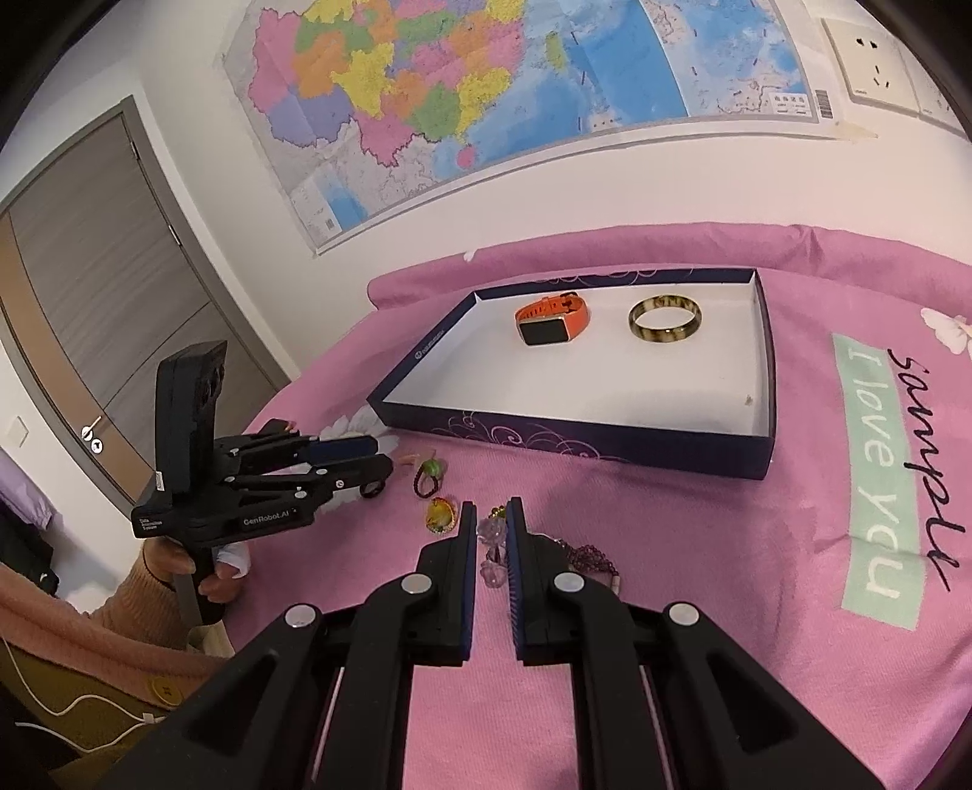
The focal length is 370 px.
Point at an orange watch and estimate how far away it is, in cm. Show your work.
Position in the image: (554, 319)
Opposite edges: (517, 326), (589, 312)
Size in pixels = √((589 − 517)² + (326 − 312)²) = 73 px
Physical size ≈ 6.3 cm
Depth = focal length × physical size / size in pixels = 370 × 6.3 / 73 = 31.9 cm
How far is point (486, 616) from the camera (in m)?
0.162
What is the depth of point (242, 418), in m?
1.257
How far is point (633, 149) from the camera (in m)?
0.283
